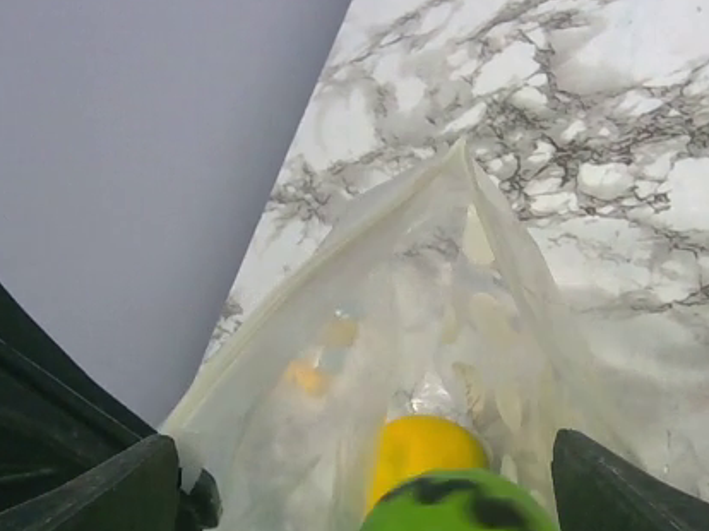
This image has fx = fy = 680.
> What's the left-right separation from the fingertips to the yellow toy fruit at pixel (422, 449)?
Estimate: 0.023 m right.
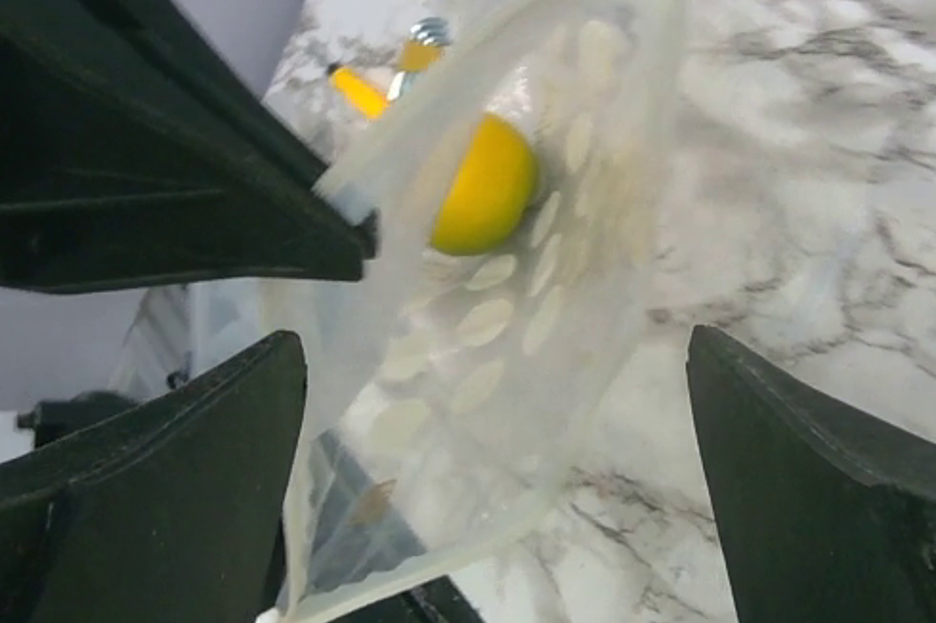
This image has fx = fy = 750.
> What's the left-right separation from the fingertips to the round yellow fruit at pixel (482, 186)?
Estimate: 0.013 m left.
